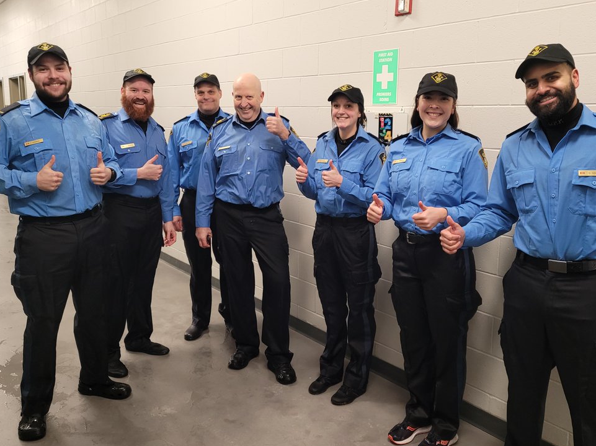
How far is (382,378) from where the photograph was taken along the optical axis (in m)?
3.07

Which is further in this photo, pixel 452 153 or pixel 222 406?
pixel 222 406

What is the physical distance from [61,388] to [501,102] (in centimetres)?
284

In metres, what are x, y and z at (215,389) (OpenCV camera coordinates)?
(-0.47, 0.96, 2.93)

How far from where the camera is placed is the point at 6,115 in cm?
241

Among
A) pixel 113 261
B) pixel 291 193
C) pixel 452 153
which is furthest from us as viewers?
pixel 291 193

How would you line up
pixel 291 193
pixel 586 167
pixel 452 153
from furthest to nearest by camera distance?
1. pixel 291 193
2. pixel 452 153
3. pixel 586 167

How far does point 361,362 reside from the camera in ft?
9.27

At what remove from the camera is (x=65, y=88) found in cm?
251

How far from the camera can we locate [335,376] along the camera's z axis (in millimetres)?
2948

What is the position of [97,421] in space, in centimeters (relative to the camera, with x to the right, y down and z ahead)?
(-102, 101, 263)

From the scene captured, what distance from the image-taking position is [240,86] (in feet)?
9.72

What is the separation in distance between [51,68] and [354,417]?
2.32 meters

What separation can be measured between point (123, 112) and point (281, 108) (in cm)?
110

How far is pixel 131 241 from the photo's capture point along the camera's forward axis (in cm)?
317

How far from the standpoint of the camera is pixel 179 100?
4784 mm

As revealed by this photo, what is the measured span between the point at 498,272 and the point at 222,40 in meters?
2.94

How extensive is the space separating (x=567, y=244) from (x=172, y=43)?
4.15 metres

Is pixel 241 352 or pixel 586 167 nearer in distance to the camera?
pixel 586 167

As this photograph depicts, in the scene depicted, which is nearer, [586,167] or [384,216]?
[586,167]

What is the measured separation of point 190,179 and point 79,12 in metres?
4.46

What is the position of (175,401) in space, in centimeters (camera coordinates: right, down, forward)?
(-67, 99, 282)

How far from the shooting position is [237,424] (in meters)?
2.59
